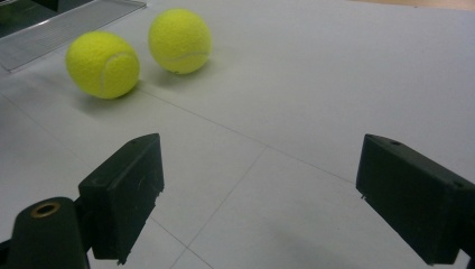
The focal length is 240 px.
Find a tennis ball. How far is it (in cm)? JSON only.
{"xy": [103, 65], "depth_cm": 22.6}
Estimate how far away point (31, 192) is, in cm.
19.2
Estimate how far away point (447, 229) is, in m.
0.063
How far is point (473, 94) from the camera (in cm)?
20.4
